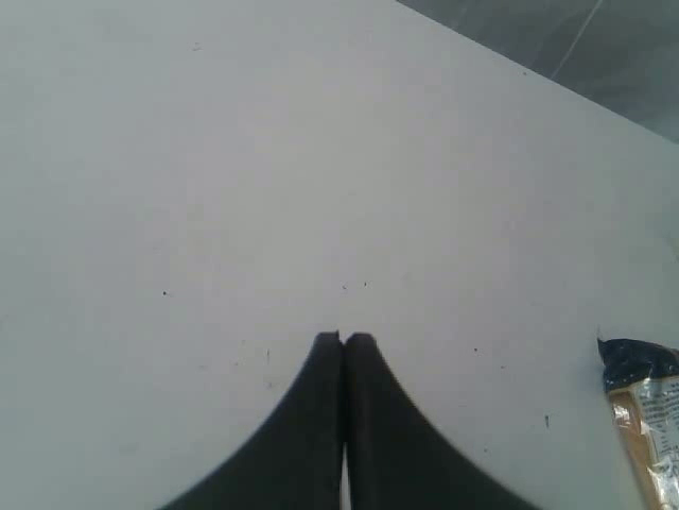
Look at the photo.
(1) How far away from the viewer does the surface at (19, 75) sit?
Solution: 13.6 inches
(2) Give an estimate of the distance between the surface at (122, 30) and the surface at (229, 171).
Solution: 6.6 inches
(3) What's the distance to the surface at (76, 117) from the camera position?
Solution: 13.3 inches
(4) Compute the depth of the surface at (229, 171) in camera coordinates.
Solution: 13.9 inches
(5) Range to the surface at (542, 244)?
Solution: 16.3 inches
